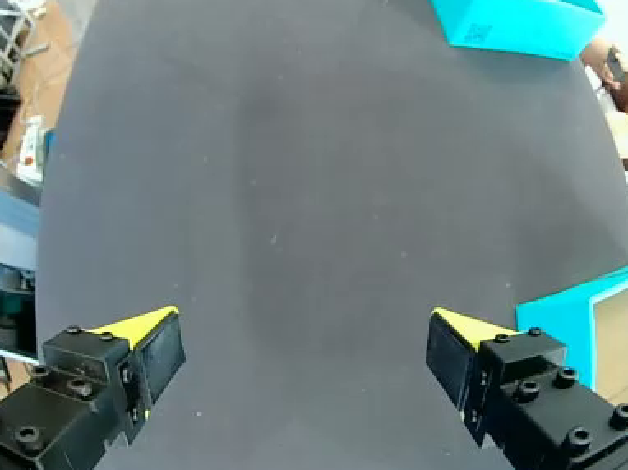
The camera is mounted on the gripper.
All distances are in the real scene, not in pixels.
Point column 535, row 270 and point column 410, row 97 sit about 0.299 m from each other.
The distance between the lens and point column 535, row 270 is 0.403 m.
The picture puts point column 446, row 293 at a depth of 0.396 m.
